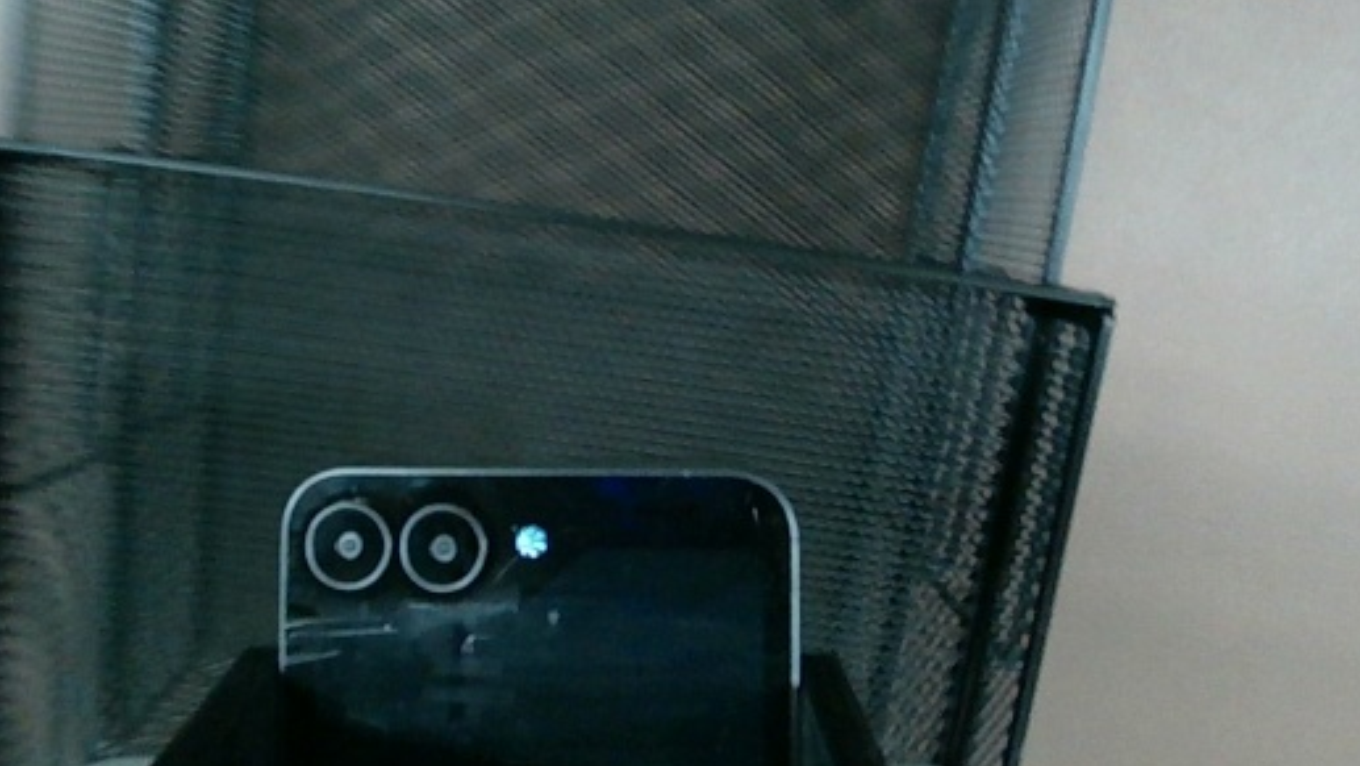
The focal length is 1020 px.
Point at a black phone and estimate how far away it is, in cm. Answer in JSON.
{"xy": [543, 662], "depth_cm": 14.3}
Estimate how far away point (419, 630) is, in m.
0.143
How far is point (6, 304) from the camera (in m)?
0.233
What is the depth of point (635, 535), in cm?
14.3
